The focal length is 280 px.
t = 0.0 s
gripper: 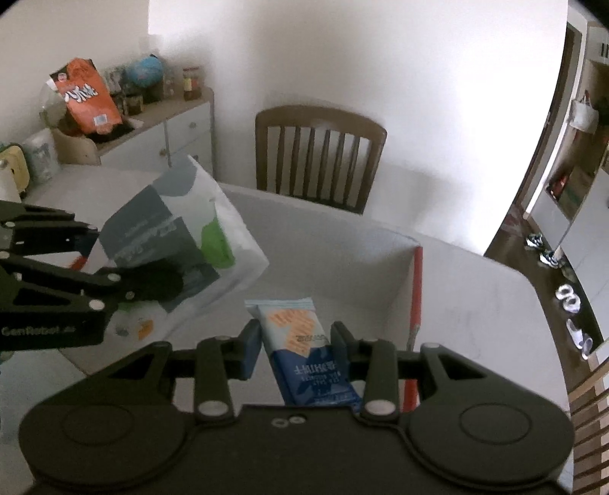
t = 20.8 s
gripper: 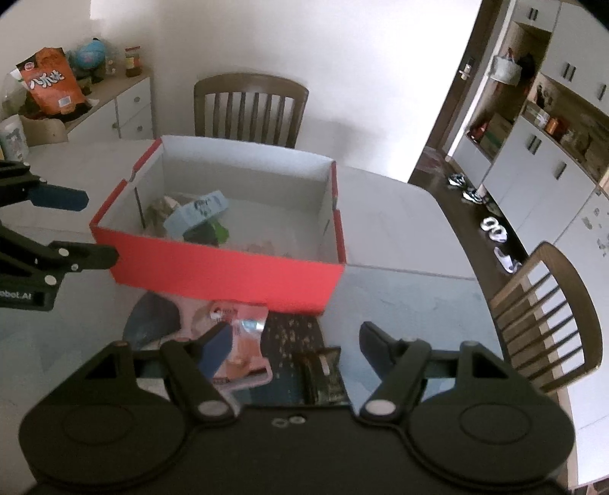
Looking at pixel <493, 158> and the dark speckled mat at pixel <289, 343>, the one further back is pixel <493, 158>.
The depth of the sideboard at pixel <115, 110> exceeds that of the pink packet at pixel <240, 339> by 0.430 metres.
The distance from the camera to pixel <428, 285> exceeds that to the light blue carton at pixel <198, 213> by 0.090 metres.
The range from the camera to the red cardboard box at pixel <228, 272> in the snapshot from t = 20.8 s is 0.284 metres.
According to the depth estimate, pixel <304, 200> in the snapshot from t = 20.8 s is 0.461 metres from the camera.
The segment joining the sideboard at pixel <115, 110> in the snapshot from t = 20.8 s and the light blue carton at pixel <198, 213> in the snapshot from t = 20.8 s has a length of 0.793 metres.
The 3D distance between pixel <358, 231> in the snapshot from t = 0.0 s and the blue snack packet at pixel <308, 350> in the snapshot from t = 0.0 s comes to 0.153 metres.
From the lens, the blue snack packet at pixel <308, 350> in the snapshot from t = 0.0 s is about 0.131 metres away.
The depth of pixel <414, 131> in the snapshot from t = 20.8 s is 1.133 metres.
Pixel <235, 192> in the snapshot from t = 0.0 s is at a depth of 0.274 metres.
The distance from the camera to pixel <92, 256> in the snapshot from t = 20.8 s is 0.142 metres.
